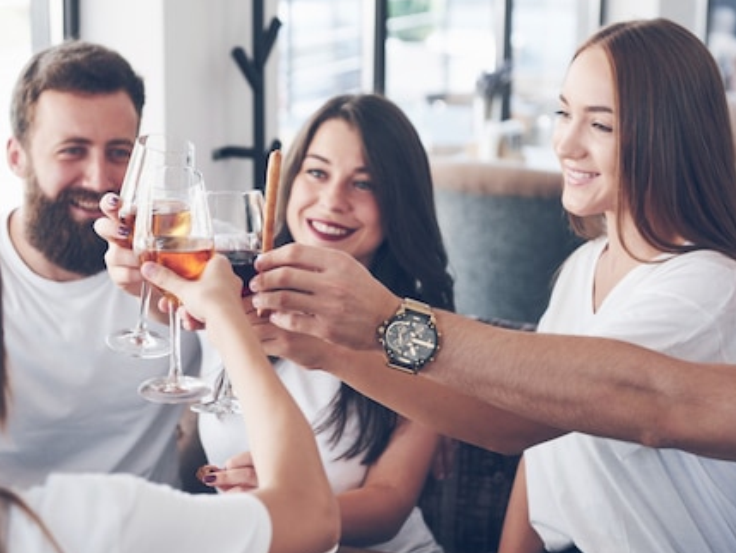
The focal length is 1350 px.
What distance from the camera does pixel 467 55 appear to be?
6.28 metres

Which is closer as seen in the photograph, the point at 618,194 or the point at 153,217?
the point at 153,217

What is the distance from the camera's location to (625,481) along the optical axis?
6.42ft

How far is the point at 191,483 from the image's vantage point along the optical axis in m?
2.48

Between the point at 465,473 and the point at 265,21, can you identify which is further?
the point at 265,21

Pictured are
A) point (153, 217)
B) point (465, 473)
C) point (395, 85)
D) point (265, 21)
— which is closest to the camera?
point (153, 217)

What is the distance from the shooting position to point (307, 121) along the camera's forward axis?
2508mm

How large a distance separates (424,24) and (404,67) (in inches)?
9.8

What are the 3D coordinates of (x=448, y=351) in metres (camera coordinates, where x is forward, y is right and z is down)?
(1.73, 0.10, 0.10)

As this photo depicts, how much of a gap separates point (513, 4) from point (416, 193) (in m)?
3.83

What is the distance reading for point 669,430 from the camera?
166cm

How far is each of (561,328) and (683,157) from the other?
0.38 meters

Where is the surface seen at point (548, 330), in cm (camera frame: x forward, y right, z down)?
(231, 31, 9)

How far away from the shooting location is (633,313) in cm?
192

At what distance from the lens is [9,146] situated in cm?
250

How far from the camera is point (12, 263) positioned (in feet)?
7.71

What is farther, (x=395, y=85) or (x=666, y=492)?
(x=395, y=85)

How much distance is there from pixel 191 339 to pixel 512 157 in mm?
2653

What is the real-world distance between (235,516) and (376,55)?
3.68m

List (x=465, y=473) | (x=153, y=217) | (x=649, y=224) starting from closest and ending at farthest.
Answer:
1. (x=153, y=217)
2. (x=649, y=224)
3. (x=465, y=473)

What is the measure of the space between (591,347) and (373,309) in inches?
11.0

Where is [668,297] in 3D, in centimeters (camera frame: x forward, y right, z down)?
(191, 42, 3)

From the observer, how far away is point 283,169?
2.56 metres
